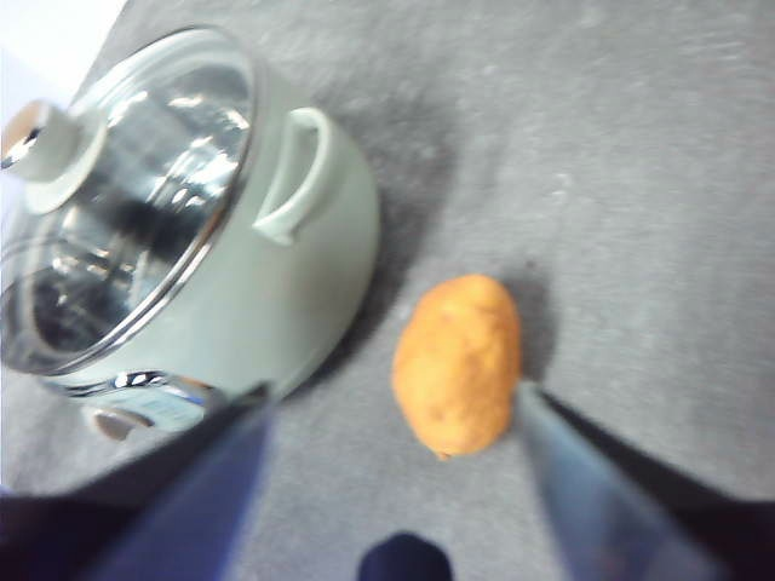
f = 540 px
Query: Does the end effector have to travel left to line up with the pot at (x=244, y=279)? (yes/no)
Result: Yes
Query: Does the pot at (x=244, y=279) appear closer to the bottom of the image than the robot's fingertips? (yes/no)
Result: No
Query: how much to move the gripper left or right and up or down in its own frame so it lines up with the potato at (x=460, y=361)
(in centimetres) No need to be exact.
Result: Right: 3 cm; down: 6 cm
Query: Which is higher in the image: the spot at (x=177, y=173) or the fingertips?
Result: The spot at (x=177, y=173)
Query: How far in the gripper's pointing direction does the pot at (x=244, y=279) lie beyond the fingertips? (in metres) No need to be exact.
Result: 0.15 m
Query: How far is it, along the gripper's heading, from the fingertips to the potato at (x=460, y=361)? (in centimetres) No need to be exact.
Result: 12 cm
